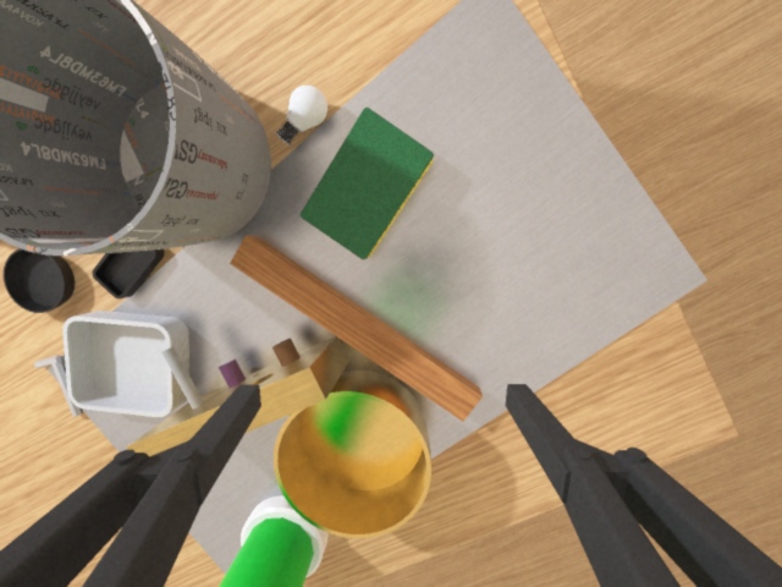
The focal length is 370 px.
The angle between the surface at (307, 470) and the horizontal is 84 deg.
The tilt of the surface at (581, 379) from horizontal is 0 deg.
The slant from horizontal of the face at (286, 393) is 0 deg.
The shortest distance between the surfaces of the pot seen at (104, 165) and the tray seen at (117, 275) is 1 centimeter.
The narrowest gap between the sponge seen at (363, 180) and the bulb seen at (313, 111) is 3 centimeters.
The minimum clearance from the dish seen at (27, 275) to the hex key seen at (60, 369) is 5 centimeters.
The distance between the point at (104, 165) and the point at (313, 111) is 21 centimeters.
